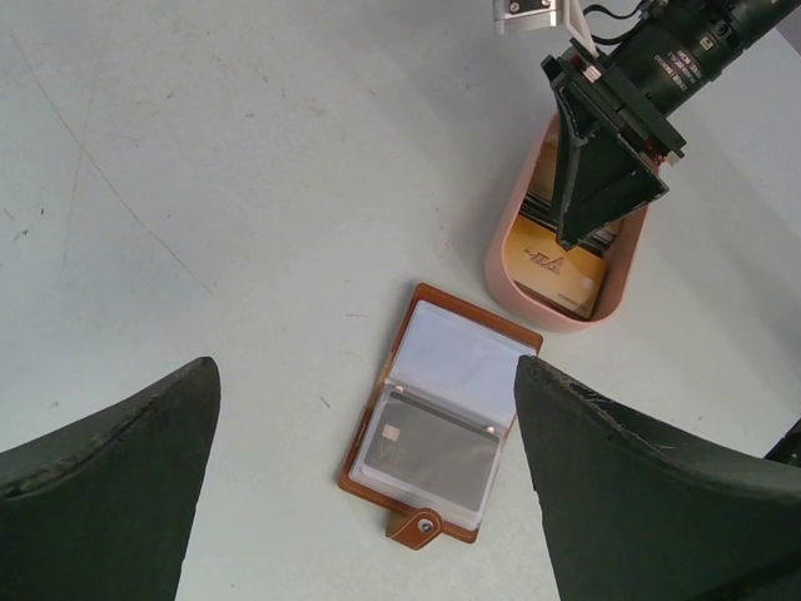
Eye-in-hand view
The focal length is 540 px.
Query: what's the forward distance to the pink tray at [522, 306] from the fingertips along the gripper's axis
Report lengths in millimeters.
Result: 171 millimeters
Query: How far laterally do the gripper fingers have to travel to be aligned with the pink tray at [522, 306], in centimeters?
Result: right 11.4 centimeters
